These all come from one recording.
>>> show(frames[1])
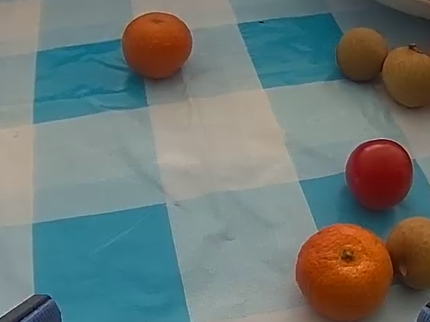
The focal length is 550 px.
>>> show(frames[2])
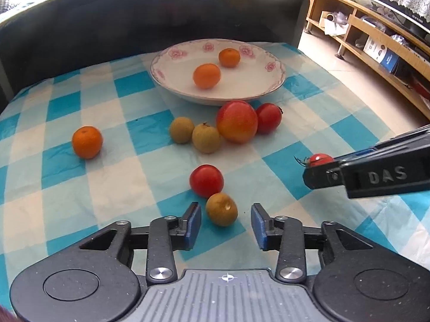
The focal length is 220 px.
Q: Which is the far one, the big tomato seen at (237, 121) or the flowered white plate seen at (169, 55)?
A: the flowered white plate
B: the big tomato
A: A
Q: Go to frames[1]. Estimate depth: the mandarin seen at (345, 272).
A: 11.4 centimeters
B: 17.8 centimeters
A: B
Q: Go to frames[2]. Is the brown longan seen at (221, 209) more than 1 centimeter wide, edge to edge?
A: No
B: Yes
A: B
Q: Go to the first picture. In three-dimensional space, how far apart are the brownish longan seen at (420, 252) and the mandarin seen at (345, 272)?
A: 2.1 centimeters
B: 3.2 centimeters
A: B
